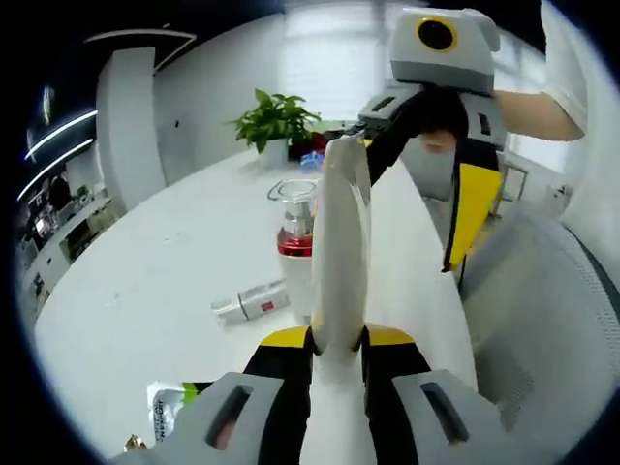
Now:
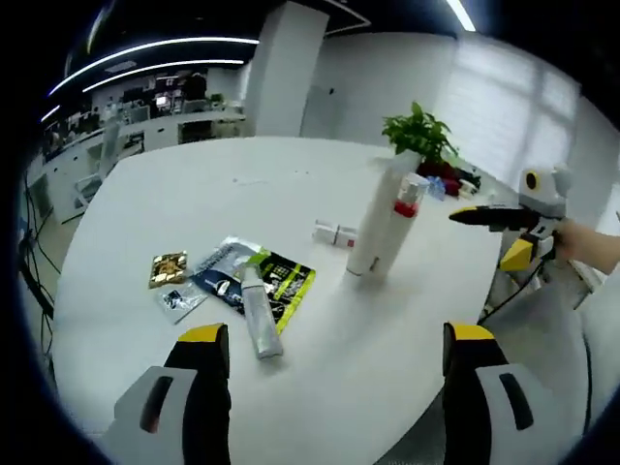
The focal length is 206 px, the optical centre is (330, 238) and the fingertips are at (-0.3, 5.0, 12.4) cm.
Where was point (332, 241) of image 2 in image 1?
[245, 317]
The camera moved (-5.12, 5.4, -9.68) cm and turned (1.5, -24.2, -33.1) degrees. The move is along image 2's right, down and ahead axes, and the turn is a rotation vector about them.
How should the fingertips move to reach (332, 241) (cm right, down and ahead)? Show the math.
Match in image 1: (245, 317)
Lens distortion: significant, but it mostly cancels in the depth
With the camera's turn undone = (245, 317) rotated by (-1.5, 24.2, 33.1) degrees = (305, 284)
Shift in y = 284 - 241 = 43 px
Pixels from centre = 284 - 238 = 46 px
Depth = (focal length * move down - pixels from centre * move ahead) / shift = (206 * 5.4 - 46 * (-9.68)) / 43 = (1112.4 - (-445.28)) / 43 = 1557.68 / 43 = 36.2 cm
Right of the camera = (x - centre x) * depth / focal length = (332 - 330) * 36.2 / 206 = 0.4 cm
Down from the camera = (y - centre y) * depth / focal length = (241 - 238) * 36.2 / 206 = 0.5 cm
From the fingertips = (right, down, depth) - fingertips = (0.4, 0.5, 36.2) - (-0.3, 5.0, 12.4) = (0.7, -4.5, 23.8) cm
Between the fingers? no
